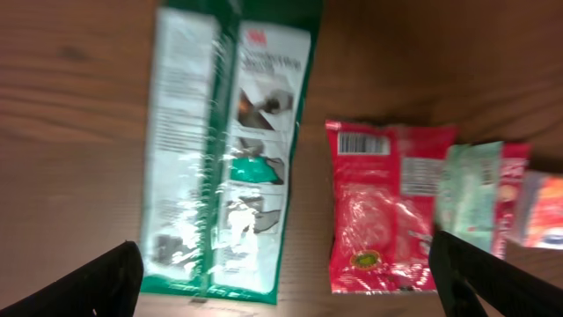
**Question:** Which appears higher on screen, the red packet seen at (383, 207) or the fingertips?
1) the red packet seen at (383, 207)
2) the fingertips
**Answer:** 1

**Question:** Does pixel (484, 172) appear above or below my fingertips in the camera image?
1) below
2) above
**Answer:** 2

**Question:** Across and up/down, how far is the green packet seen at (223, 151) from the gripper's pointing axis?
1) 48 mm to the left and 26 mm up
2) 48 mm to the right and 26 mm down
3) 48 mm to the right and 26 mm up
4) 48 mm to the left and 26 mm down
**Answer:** 4

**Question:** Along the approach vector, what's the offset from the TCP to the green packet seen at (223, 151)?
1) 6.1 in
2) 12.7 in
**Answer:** 1

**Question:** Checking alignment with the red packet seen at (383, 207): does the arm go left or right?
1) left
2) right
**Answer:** 2

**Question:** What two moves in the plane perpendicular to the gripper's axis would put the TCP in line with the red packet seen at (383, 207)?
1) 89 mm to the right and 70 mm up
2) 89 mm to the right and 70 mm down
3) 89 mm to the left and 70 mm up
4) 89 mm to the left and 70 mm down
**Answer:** 2

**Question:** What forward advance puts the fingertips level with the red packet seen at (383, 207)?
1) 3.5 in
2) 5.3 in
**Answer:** 2

